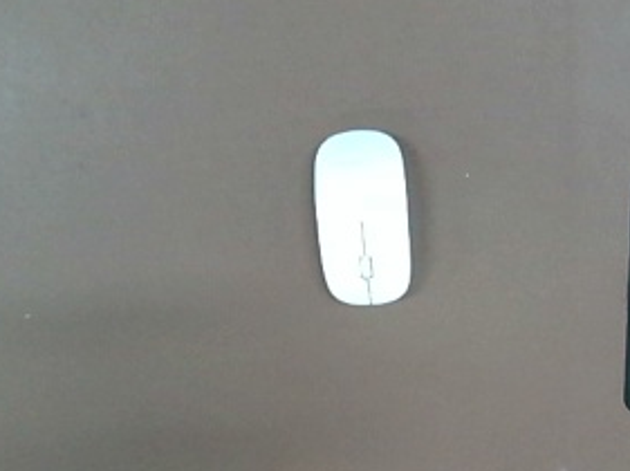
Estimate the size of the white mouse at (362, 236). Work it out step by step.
True size ≈ 11.1 cm
Endpoints: (356, 130), (367, 302)
Size in pixels = √((367 − 356)² + (302 − 130)²) = 172 px
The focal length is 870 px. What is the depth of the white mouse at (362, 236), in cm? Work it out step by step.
Distance = focal length × true size / size in pixels = 870 × 11.1 / 172 = 56.1 cm
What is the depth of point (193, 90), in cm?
55.5
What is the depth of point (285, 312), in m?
0.579
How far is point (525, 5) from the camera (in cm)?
54.5
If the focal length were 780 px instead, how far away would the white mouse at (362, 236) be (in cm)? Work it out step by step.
Distance = focal length × true size / size in pixels = 780 × 11.1 / 172 = 50.3 cm
